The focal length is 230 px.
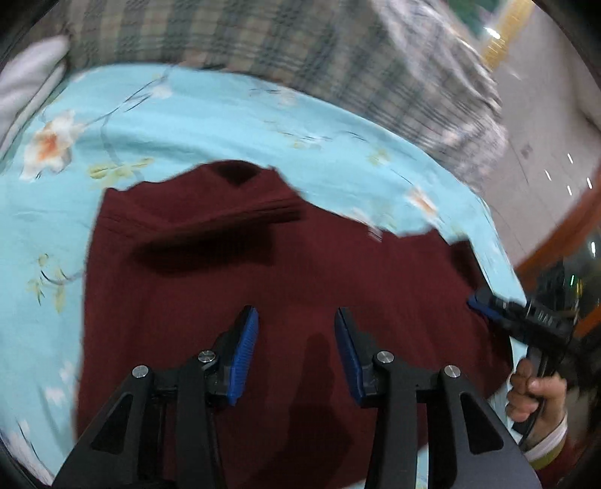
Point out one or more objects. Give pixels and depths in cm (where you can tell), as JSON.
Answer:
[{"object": "light blue flowered bed sheet", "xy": [225, 124], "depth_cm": 26.2}, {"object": "plaid blanket", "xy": [263, 45]}, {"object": "dark red knitted sweater", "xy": [282, 263], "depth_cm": 17.1}, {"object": "white pillow", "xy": [26, 83]}]

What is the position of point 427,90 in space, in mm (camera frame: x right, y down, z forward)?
(328, -400, 403)

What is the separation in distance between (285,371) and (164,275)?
97 mm

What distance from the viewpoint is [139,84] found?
208 millimetres

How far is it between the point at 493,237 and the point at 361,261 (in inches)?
28.73

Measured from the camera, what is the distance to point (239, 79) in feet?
0.958

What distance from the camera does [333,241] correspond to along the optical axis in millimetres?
210

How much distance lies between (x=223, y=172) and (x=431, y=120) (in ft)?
1.859

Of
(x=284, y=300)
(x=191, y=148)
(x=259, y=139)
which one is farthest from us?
(x=259, y=139)

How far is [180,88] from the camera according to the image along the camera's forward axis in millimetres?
243

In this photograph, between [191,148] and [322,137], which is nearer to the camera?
[191,148]

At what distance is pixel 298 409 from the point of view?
0.363ft

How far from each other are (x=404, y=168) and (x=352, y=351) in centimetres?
46.8

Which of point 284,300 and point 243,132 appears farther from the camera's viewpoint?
point 243,132

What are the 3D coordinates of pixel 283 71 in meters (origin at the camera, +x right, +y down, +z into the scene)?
(-0.022, -0.308, 0.308)

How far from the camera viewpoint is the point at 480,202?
670mm

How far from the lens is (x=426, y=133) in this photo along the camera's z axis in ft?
1.592

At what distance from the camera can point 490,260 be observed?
46.6 centimetres
